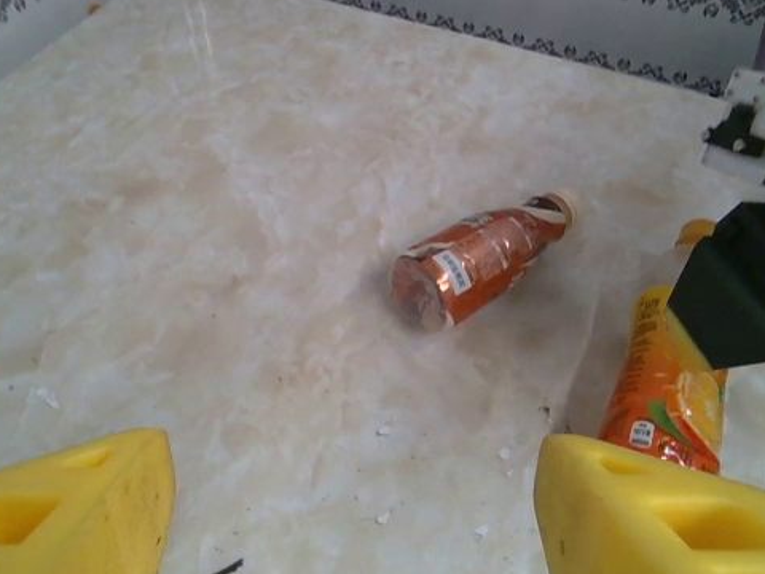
Query: Measured only along the gripper's pointing direction, how far away from the fingertips is the bottle located at column 461, row 268? A rough figure will do.
Result: 11 inches.
Query: So is the bottle located at column 461, row 268 left of the fingers, or right of them?
Result: Right.
